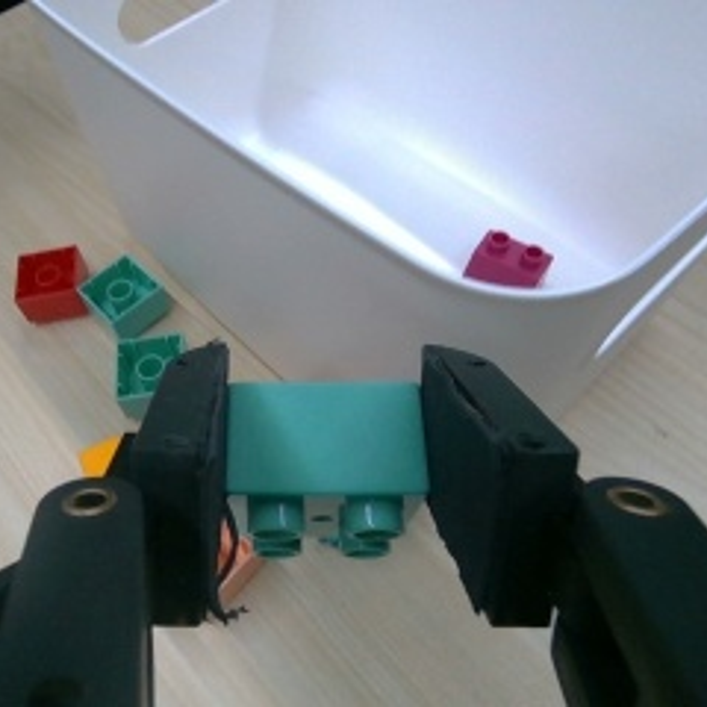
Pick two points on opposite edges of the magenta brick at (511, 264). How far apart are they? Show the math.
Real span ≈ 3.3 cm
Opposite edges: (475, 250), (543, 278)
Apparent span = √((543 - 475)² + (278 - 250)²) = 74 px
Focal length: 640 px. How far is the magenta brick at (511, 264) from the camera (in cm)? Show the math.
Distance from the camera = focal length · real span / apparent span = 640 · 3.3 / 74 = 28.5 cm
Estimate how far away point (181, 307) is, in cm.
33.2
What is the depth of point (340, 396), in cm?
10.2
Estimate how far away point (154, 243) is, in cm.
32.2
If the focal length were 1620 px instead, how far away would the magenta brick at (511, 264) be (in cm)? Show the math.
Distance from the camera = focal length · real span / apparent span = 1620 · 3.3 / 74 = 72.2 cm
